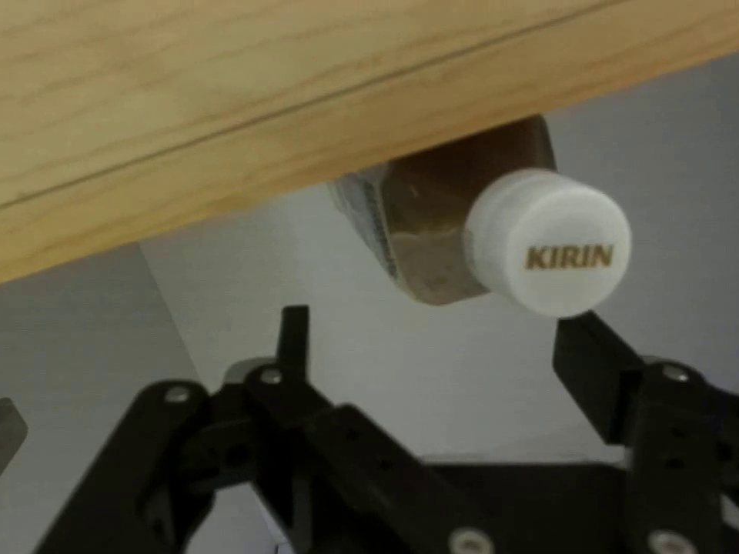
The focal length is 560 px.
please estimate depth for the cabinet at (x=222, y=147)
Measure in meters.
0.117m

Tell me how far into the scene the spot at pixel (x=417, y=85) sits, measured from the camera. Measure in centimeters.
11.4cm

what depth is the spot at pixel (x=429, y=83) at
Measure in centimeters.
11.4cm

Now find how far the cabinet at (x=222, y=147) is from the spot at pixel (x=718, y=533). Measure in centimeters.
10.5cm

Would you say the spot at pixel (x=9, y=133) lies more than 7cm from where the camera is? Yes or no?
yes

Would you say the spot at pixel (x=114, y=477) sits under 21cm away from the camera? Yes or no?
yes

